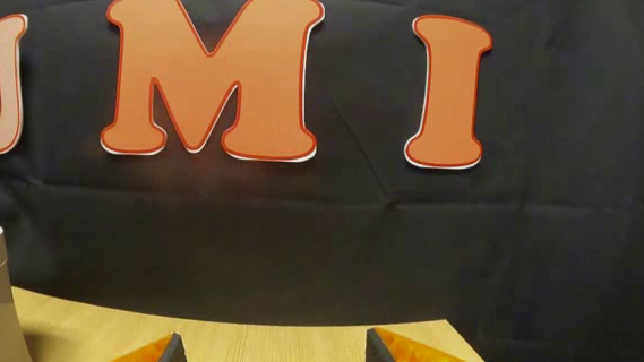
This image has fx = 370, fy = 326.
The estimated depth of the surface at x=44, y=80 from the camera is 46.8 centimetres.
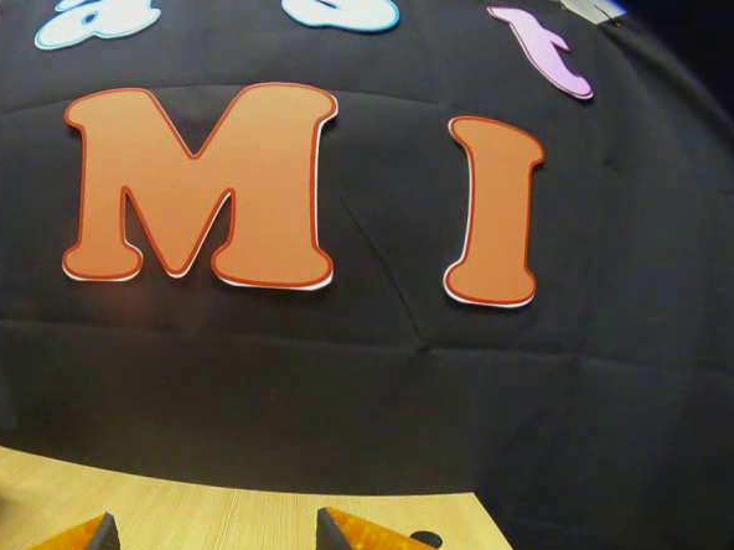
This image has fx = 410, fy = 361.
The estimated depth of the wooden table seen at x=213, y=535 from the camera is 37.7 centimetres.
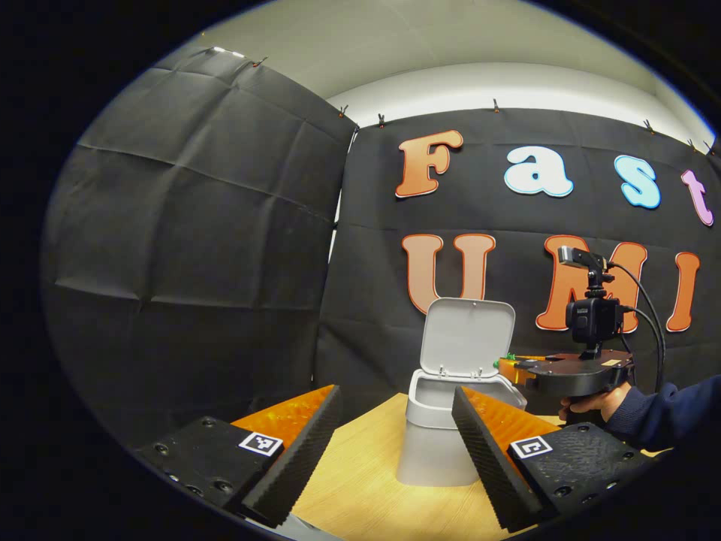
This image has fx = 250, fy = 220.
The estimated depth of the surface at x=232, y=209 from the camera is 65.0 centimetres.
